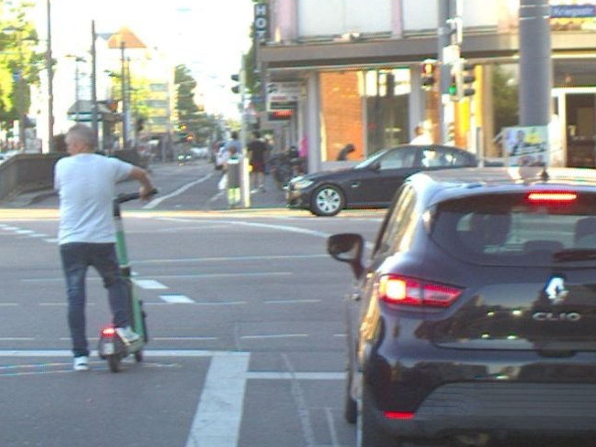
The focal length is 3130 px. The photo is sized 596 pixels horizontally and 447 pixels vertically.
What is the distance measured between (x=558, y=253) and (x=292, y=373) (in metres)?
6.83

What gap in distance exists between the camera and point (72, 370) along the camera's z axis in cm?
2100

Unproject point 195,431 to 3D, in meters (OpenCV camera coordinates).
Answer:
(-0.56, 1.13, 17.16)

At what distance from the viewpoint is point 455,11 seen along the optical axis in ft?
232

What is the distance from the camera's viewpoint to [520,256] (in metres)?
14.3

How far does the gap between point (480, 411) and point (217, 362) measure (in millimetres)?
8314

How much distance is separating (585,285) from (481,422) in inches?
29.9

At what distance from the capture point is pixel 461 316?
46.0 feet

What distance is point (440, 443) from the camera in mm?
13978

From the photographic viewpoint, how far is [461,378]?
1383 centimetres

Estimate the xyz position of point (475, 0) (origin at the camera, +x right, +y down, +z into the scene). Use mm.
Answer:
(3762, -4692, 66600)

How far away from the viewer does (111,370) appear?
67.2 ft

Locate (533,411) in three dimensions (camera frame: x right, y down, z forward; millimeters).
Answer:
(1037, 826, 13899)

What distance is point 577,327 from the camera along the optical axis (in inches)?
548

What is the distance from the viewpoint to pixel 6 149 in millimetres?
67333
